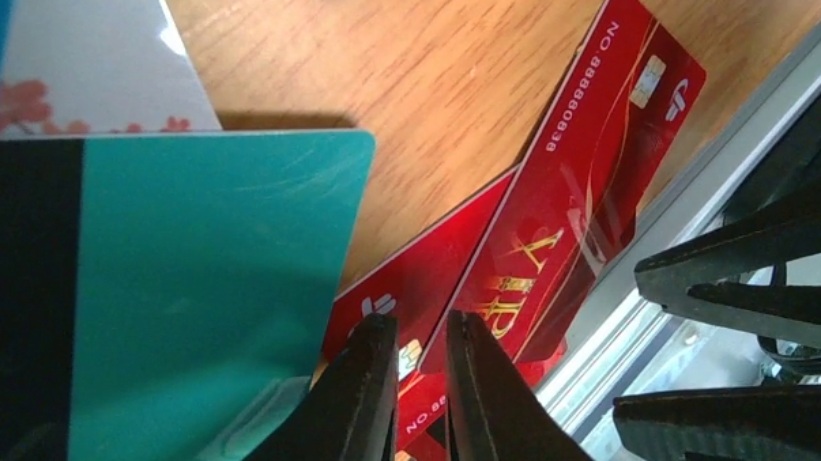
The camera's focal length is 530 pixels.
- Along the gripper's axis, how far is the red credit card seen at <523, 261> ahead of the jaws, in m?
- 0.023 meters
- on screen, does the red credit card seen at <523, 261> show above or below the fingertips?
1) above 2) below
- 1
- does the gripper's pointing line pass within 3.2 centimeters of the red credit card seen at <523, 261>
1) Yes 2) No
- 1
